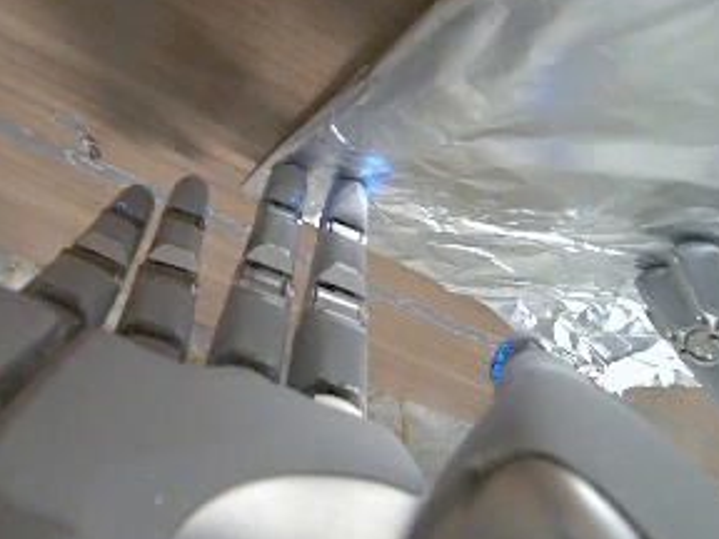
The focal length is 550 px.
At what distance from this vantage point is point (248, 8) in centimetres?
12.9

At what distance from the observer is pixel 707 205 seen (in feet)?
0.514

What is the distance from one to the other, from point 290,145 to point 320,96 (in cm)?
2.1

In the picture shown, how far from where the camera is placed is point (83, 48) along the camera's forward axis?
0.511ft

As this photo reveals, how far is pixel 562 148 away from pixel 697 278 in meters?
0.063

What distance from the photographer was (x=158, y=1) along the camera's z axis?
0.132 m

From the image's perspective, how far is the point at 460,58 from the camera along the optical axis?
0.406ft

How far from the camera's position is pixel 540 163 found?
0.150 meters

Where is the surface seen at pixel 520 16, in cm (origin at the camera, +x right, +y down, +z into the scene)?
(3.1, -4.6, 11.1)

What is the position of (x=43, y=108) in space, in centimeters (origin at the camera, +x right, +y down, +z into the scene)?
(-12.0, -5.6, 19.4)

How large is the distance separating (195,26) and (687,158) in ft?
0.408

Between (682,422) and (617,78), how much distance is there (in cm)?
37.4

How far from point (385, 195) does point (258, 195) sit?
0.069 m

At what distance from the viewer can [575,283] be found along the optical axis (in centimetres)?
21.1

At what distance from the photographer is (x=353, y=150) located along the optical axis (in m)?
0.161

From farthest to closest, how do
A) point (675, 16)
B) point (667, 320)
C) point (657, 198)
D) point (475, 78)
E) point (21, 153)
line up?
point (21, 153), point (667, 320), point (657, 198), point (475, 78), point (675, 16)

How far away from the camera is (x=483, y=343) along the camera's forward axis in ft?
1.165

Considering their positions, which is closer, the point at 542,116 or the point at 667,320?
the point at 542,116

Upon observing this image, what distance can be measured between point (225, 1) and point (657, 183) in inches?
4.60

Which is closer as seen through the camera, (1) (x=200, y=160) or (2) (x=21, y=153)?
(1) (x=200, y=160)

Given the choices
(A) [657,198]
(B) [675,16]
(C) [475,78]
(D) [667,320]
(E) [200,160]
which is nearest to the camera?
(B) [675,16]

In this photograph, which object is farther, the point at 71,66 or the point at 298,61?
the point at 71,66

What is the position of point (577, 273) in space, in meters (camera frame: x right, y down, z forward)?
(0.073, 0.001, 0.204)
